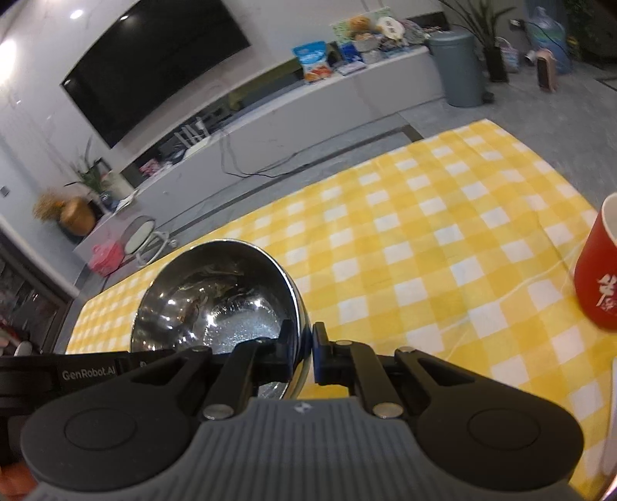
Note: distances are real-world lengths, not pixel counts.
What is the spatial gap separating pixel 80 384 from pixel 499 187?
464mm

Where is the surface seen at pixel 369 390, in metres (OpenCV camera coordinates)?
(0.016, 0.033, 0.065)

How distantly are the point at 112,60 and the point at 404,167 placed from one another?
1.878 metres

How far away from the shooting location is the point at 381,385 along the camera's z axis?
0.068m

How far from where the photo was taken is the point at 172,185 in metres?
1.693

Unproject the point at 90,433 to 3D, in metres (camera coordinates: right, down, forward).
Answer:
(-0.044, 0.036, 0.038)

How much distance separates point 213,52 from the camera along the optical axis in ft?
4.130

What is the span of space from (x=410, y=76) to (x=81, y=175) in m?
2.373

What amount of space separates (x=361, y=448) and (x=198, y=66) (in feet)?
5.957

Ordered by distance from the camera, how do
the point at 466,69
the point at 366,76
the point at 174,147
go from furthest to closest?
1. the point at 174,147
2. the point at 366,76
3. the point at 466,69

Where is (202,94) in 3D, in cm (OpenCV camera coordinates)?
(-63.7, -103.8, 151.9)

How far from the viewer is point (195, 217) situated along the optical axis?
5.577 ft

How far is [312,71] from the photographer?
141.1 cm

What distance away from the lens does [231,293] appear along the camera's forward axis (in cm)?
18.1

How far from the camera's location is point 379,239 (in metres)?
0.345

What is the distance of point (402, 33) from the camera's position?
118.6 cm

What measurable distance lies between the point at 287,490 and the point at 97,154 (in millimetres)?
2431

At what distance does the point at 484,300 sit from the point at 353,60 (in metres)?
1.668

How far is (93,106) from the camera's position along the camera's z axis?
53.06 inches

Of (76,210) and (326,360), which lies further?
(76,210)

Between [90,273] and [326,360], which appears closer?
[326,360]

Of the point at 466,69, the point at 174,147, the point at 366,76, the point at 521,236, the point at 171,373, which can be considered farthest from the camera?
the point at 174,147
